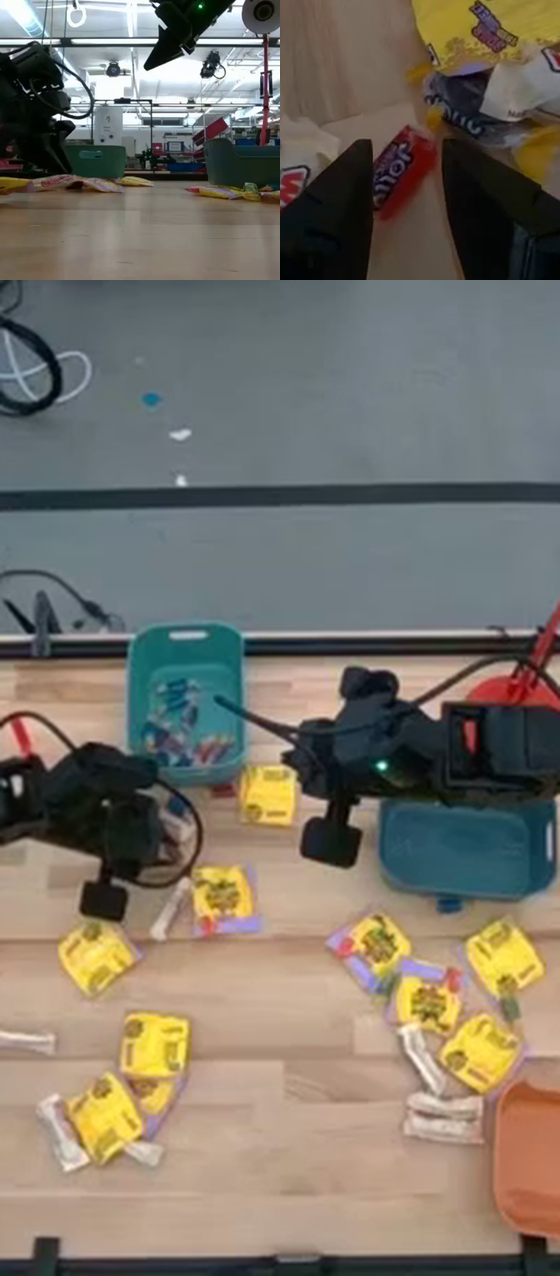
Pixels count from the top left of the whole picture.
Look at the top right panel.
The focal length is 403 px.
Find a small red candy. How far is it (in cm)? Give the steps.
Pixel: (399, 165)
Edge pixels: (379, 156), (418, 186)
Apparent size = √((418 - 379)² + (186 - 156)²) = 49 px
Real size ≈ 1.6 cm
Distance from the camera = focal length · real size / apparent size = 403 · 1.6 / 49 = 13.2 cm
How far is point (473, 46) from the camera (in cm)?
12.3
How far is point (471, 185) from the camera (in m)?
0.08
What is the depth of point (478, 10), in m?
0.13
